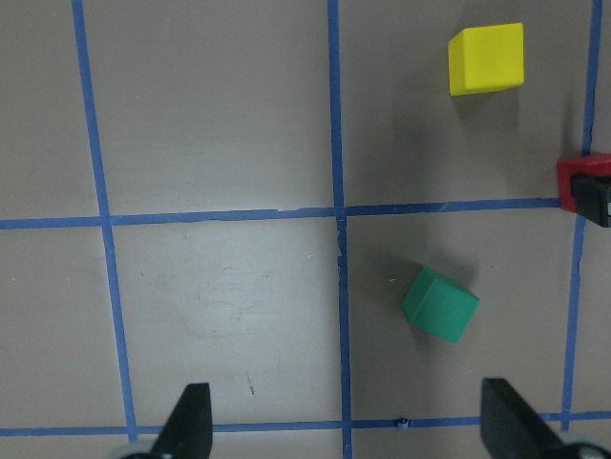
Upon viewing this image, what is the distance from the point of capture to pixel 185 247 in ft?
1.495

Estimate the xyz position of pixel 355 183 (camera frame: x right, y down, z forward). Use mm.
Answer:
(47, -48, 441)

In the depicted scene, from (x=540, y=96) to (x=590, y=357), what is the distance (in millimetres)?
281

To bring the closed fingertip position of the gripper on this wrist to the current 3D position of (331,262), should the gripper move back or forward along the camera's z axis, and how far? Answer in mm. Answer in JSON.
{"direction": "forward", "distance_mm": 297}

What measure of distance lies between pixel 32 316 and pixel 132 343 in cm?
10.9

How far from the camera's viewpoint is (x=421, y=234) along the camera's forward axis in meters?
0.450

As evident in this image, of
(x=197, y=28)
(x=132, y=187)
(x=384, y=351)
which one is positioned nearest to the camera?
(x=197, y=28)

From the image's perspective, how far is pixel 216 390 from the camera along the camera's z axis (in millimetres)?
486

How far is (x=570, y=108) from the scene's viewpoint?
1.395 feet

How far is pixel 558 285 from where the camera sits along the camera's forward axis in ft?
1.505

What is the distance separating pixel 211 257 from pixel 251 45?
21.2cm

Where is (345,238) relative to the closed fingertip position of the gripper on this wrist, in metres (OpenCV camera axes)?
(0.025, -0.050, 0.292)

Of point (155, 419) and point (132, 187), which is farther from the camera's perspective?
point (155, 419)

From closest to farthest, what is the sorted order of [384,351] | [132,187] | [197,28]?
[197,28]
[132,187]
[384,351]

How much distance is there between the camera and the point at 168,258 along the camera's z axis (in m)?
0.458

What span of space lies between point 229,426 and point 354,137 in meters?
0.343

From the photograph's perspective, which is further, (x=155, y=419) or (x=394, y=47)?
(x=155, y=419)

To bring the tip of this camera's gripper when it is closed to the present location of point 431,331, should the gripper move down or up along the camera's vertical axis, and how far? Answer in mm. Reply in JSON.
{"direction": "down", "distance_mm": 37}

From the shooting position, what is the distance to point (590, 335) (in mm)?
469

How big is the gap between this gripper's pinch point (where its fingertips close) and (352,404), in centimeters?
35.5

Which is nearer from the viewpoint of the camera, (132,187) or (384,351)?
(132,187)

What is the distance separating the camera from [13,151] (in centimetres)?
43.9

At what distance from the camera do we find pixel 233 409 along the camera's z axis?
49.0 cm

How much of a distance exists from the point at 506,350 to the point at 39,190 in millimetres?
512

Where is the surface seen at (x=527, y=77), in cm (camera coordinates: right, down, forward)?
(20.9, -14.6, 42.0)

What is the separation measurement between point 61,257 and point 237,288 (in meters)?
0.185

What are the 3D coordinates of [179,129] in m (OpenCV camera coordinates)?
(-0.125, -0.099, 0.434)
